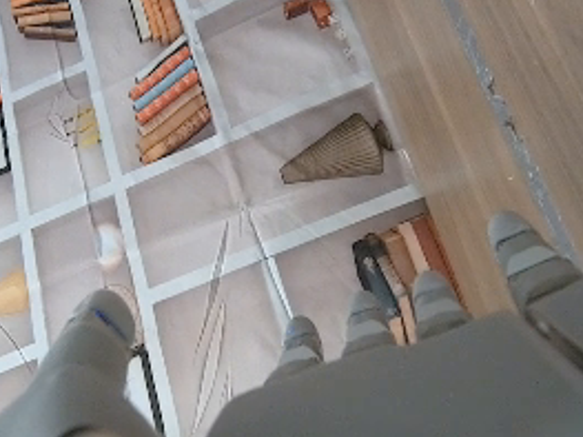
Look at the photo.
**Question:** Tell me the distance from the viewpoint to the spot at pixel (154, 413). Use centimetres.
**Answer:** 53.3 cm

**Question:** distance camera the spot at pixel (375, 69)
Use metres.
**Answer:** 0.600 m

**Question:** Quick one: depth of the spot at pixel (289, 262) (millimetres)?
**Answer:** 563 mm

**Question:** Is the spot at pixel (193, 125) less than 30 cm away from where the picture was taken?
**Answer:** no

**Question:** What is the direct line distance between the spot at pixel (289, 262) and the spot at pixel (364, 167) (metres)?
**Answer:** 0.135 m

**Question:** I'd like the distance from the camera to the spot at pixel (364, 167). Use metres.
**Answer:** 0.582 m

